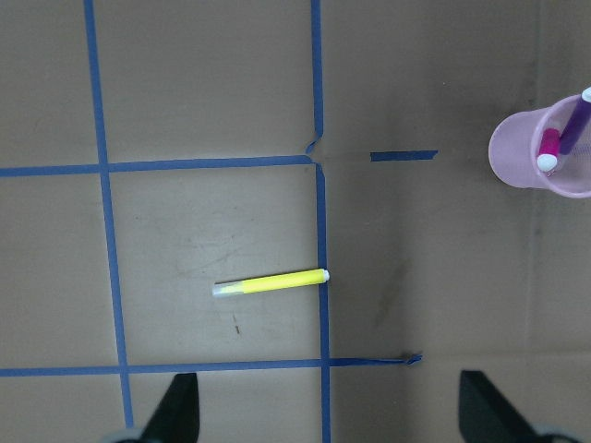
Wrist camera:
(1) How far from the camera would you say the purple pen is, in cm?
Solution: 38.5 cm.
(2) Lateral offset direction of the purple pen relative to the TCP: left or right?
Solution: Right.
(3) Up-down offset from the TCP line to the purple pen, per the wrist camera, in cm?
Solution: 12.1 cm up.
